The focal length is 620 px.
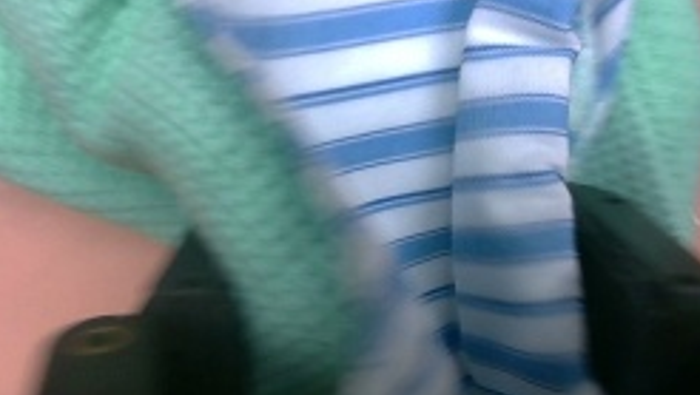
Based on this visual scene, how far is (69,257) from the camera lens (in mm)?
125

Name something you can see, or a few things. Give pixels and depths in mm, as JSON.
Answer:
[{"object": "striped cloth", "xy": [507, 157], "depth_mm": 90}]

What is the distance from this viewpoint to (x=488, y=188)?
3.59 inches

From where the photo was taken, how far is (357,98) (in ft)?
0.316

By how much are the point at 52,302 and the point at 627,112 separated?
11.3cm

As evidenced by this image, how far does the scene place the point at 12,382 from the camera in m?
0.124

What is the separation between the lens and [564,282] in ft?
0.290

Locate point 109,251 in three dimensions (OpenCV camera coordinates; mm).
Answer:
(-46, 11, 120)

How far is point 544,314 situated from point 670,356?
0.061 ft

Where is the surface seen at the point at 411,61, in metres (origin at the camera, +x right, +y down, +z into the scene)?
(0.010, -0.021, 0.097)

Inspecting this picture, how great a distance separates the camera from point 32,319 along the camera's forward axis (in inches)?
4.90

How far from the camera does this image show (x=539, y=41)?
0.302 feet

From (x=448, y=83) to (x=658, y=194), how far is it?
0.040m

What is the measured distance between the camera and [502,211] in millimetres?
90

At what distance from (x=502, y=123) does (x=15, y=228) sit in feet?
0.315
